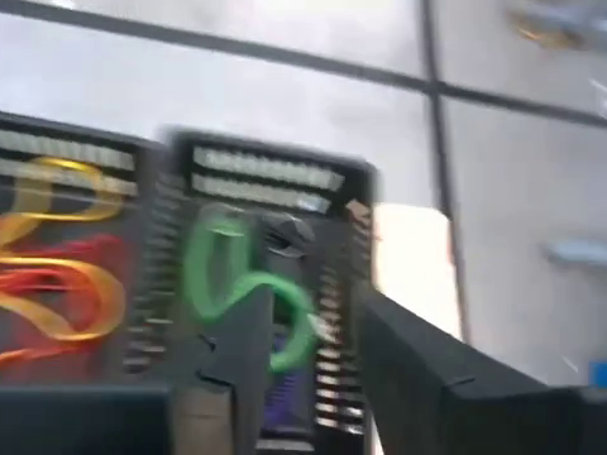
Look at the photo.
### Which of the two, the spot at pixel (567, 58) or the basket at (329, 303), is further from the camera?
spot at pixel (567, 58)

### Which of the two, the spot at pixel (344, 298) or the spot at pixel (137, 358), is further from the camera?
spot at pixel (344, 298)

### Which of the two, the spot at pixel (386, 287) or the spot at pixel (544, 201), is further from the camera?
spot at pixel (544, 201)

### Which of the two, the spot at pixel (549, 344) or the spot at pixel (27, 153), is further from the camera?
spot at pixel (549, 344)

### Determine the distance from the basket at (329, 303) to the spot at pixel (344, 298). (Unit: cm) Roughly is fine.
1

